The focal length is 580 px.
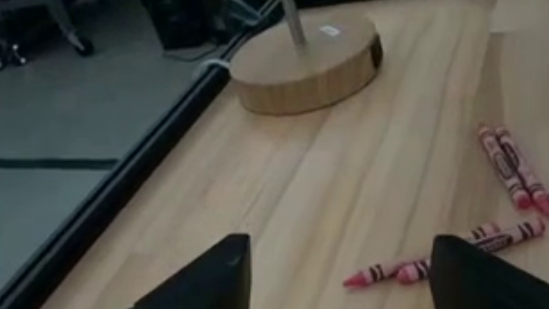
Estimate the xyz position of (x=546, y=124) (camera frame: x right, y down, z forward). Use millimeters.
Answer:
(185, -21, 388)

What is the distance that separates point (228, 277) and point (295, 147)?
370 mm

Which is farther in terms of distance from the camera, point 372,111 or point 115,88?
point 115,88

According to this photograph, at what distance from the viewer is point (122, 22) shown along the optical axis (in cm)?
400.5

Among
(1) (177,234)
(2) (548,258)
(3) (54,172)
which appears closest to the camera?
(2) (548,258)

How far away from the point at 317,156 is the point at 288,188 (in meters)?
0.039

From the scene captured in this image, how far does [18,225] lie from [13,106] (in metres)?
1.319

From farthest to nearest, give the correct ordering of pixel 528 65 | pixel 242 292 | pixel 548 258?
1. pixel 528 65
2. pixel 548 258
3. pixel 242 292

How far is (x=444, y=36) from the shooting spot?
540 mm

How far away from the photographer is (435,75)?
484 millimetres

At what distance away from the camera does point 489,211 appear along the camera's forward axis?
33.5cm

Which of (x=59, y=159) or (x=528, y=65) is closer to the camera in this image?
(x=528, y=65)

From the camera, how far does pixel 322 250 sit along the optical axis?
34.9 cm

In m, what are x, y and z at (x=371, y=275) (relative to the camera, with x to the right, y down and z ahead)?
(0.053, 0.067, 0.316)

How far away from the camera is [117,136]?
255.1 cm

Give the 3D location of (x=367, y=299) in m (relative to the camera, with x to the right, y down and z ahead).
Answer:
(0.050, 0.078, 0.307)

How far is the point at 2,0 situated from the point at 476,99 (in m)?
3.808

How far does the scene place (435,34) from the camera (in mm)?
549

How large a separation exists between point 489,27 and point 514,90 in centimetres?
11.8

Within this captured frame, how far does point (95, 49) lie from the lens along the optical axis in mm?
3687

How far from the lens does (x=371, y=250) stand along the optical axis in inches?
13.29

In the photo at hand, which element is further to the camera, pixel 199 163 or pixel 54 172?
pixel 54 172

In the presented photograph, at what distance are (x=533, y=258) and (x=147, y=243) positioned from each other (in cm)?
24.9
